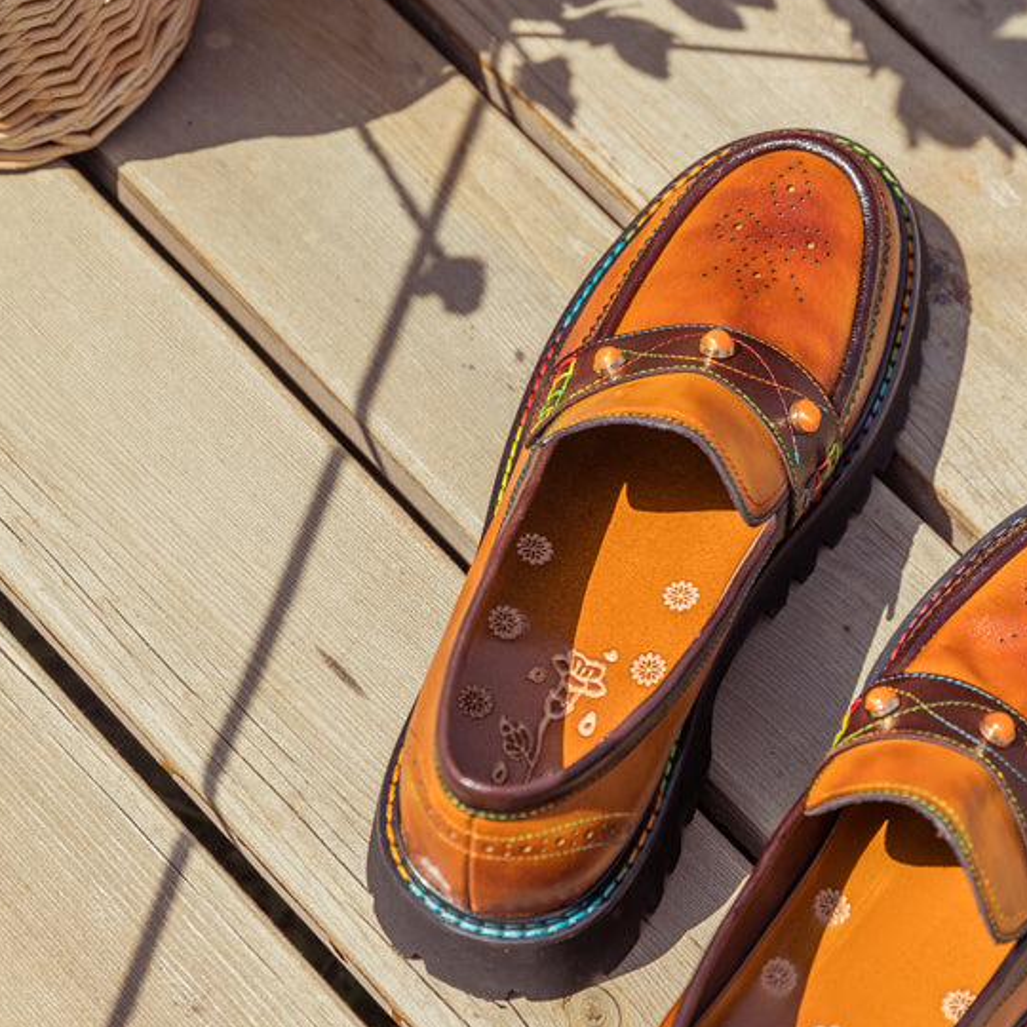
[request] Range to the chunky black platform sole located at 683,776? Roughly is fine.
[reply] 0.66m
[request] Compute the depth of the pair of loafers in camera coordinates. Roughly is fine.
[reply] 0.67m
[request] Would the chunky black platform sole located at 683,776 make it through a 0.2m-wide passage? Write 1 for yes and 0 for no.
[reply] 1
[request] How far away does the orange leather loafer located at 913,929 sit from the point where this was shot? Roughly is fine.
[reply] 0.65m
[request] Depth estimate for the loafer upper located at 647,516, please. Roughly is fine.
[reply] 0.68m
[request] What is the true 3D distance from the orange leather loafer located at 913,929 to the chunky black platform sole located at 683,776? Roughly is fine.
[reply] 0.07m
